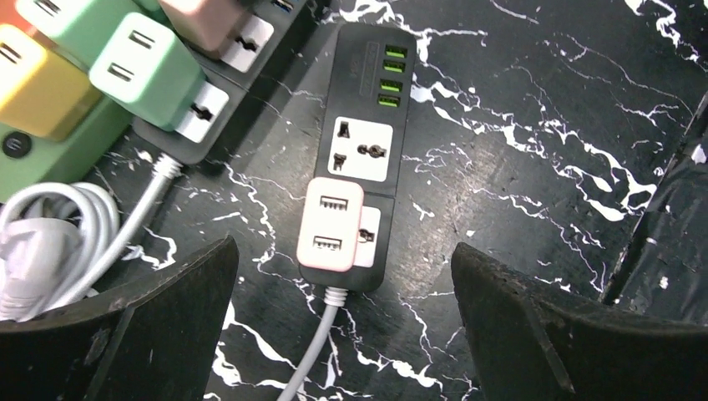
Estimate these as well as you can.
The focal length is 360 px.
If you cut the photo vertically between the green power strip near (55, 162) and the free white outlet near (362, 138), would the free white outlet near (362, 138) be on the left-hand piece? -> no
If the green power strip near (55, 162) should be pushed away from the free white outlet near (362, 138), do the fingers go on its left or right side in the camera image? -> right
